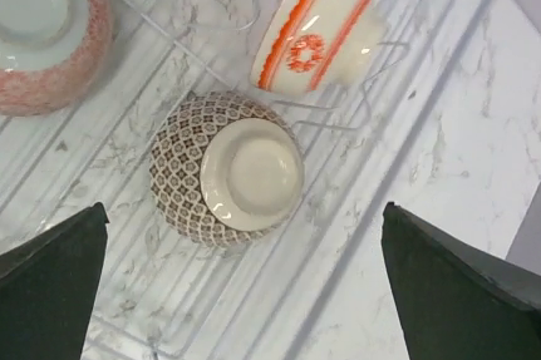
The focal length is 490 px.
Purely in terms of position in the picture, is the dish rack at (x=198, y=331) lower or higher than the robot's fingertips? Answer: The dish rack at (x=198, y=331) is lower in the picture.
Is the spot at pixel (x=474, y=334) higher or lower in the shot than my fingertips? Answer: The spot at pixel (x=474, y=334) is lower in the shot.
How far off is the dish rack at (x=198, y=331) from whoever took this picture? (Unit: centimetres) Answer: It's 39 centimetres away.
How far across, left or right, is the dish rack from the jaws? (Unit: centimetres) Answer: I'd say 4 centimetres left.
